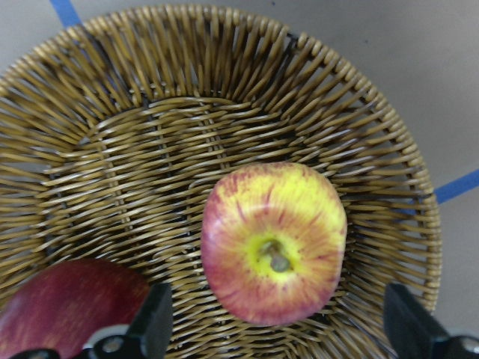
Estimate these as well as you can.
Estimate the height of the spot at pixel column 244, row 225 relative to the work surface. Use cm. 7
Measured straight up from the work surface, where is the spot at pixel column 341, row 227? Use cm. 7
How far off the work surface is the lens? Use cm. 21
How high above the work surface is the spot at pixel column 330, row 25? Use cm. 0
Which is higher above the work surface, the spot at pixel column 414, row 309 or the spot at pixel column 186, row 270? spot at pixel column 414, row 309
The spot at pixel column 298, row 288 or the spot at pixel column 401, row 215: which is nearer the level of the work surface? spot at pixel column 401, row 215
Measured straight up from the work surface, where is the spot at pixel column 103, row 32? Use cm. 3
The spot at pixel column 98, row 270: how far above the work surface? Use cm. 4
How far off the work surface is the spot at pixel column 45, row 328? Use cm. 7
